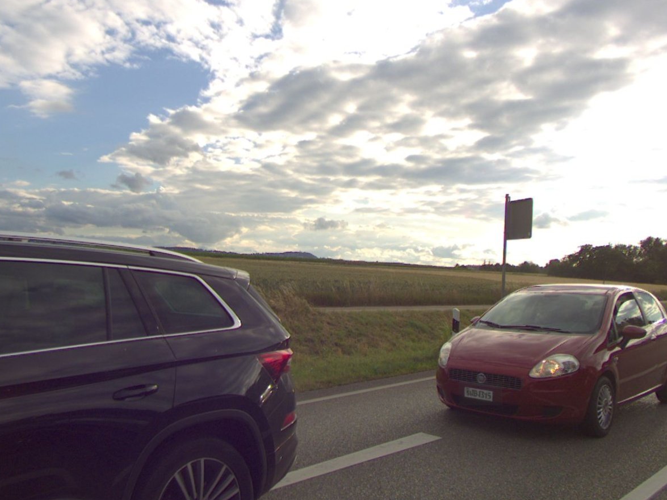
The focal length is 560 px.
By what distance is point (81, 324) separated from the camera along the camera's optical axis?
2466 millimetres

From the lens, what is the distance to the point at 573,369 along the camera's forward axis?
5808 mm

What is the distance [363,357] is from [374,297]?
11.0 meters

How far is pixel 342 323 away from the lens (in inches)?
575

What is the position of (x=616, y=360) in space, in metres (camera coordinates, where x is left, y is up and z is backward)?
(-2.76, -1.06, -6.00)

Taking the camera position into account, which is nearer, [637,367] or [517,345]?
[517,345]

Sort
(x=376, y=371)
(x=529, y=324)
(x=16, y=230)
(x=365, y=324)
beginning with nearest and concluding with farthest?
(x=16, y=230) → (x=529, y=324) → (x=376, y=371) → (x=365, y=324)

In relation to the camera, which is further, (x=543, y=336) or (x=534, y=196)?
(x=534, y=196)

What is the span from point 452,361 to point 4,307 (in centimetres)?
487

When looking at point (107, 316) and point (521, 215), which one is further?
point (521, 215)

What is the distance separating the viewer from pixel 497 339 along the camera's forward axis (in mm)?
6215

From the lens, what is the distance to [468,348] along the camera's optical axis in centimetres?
622

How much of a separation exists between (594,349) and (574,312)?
2.41m

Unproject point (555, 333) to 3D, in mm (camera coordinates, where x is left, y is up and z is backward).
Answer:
(-2233, -837, -6135)

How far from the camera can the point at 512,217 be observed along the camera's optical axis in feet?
52.0

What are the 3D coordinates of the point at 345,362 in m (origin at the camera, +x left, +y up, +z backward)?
(-0.18, -1.89, -9.88)

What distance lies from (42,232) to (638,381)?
6319mm

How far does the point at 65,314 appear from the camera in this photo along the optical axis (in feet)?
7.68

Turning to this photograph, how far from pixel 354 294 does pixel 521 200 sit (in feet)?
25.7

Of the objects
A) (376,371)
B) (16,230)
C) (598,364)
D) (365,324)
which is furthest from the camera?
(365,324)

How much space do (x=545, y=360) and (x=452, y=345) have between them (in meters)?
0.95

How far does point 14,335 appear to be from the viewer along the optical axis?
92.0 inches

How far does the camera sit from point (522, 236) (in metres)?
15.5
